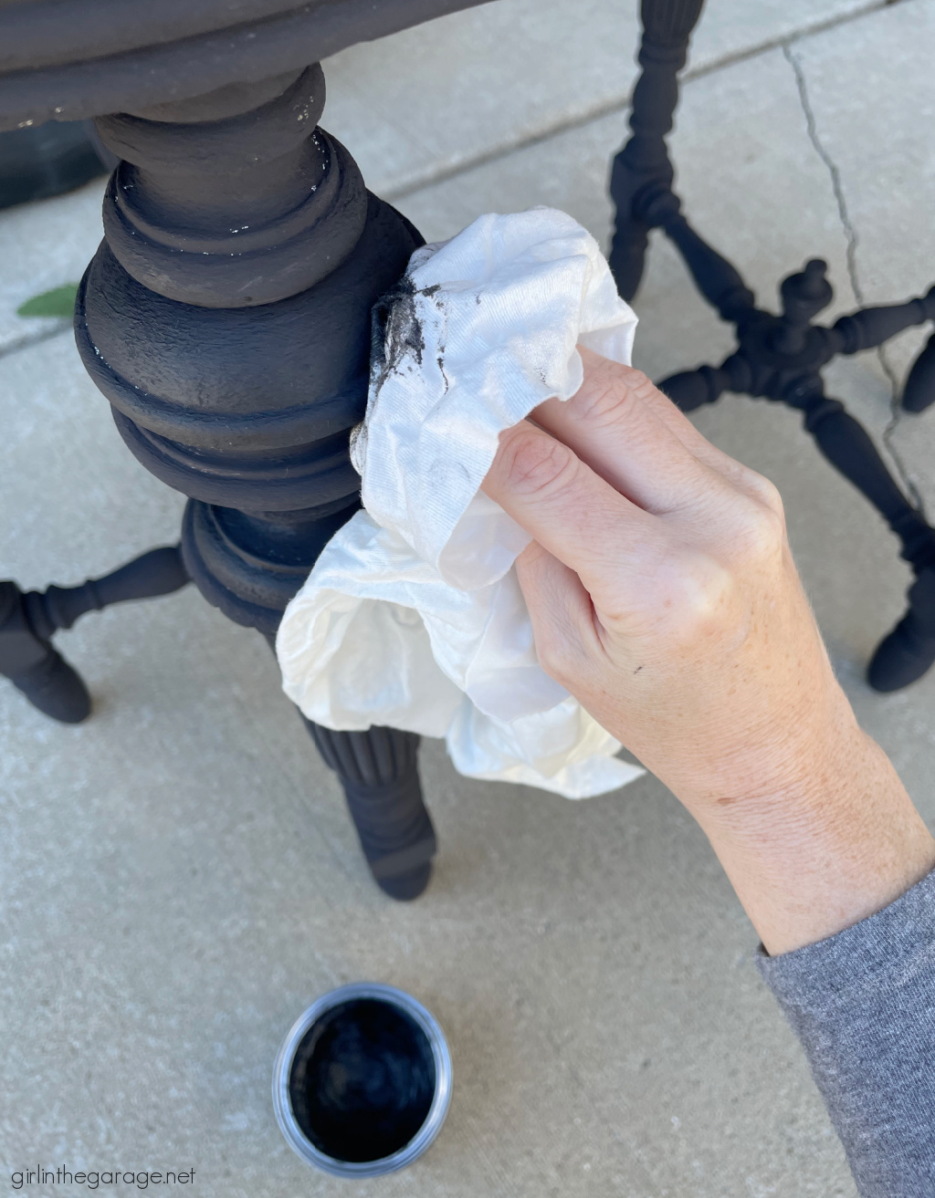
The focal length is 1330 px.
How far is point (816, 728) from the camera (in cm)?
39.9
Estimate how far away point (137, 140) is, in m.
0.316
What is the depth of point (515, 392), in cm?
33.4
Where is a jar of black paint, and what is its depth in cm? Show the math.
Pixel: (362, 1080)
Endpoints: (336, 1174), (389, 987)
Size in the image = sqrt((389 - 336)^2 + (1174 - 987)^2) = 194 px
True size ≈ 7.5 cm
Depth = focal length * true size / size in the image = 1330 * 7.5 / 194 = 51.4 cm
